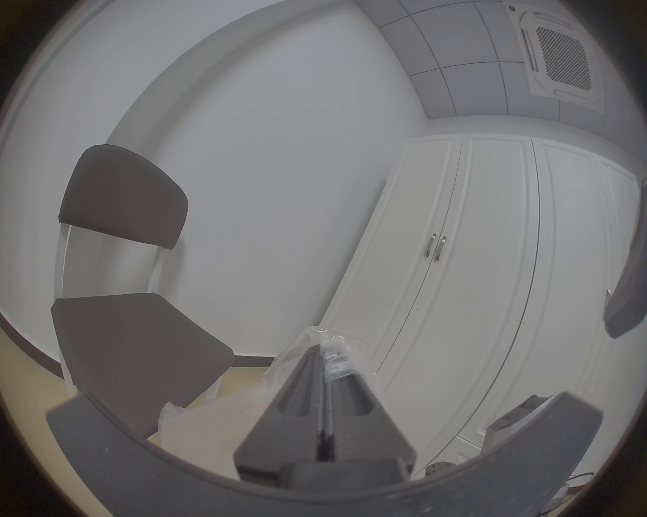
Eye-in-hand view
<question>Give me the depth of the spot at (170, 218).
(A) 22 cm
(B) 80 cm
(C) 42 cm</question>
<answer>(C)</answer>
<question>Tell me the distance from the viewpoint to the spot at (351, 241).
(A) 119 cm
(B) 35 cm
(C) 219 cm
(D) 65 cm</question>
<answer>(A)</answer>
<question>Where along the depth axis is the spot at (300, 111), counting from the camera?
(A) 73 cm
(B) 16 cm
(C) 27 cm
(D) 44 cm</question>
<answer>(A)</answer>
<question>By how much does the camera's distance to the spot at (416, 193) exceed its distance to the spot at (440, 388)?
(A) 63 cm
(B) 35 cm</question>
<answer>(B)</answer>
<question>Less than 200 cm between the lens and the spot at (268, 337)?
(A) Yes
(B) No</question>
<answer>(A)</answer>
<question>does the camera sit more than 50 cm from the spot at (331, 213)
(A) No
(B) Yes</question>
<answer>(B)</answer>
